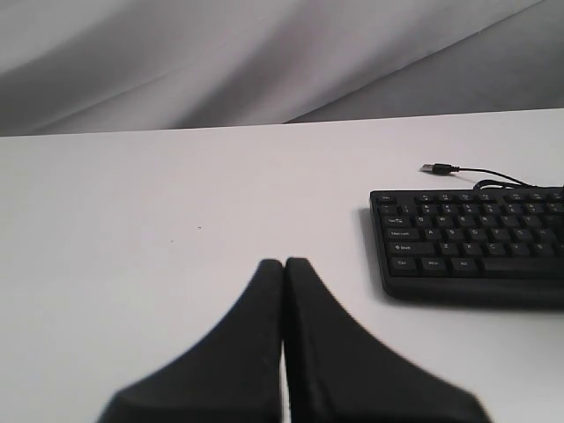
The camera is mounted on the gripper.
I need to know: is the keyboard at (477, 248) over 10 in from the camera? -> Yes
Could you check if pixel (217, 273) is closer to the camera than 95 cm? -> Yes
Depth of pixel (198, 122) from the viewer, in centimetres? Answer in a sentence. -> The z-distance from the camera to pixel (198, 122) is 77.4 cm.
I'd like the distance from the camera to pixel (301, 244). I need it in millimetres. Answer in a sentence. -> Relative to the camera, pixel (301, 244) sits at a depth of 424 mm.
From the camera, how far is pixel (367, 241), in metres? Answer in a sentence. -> The estimated depth of pixel (367, 241) from the camera is 0.420 m.
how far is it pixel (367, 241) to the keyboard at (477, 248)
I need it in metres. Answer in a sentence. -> The distance separating pixel (367, 241) and the keyboard at (477, 248) is roughly 0.097 m.
